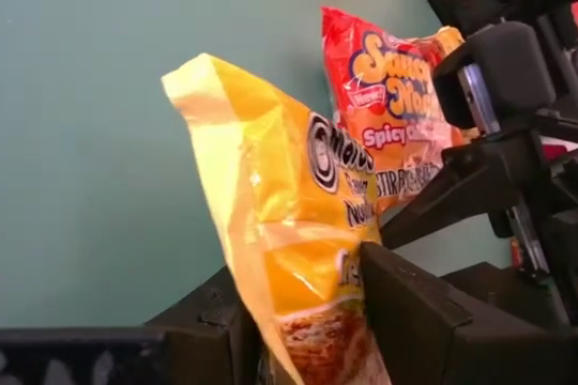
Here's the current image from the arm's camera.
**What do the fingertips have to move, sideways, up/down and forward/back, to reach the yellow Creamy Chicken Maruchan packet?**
0.4 inches to the left / 1.4 inches up / 0.9 inches back

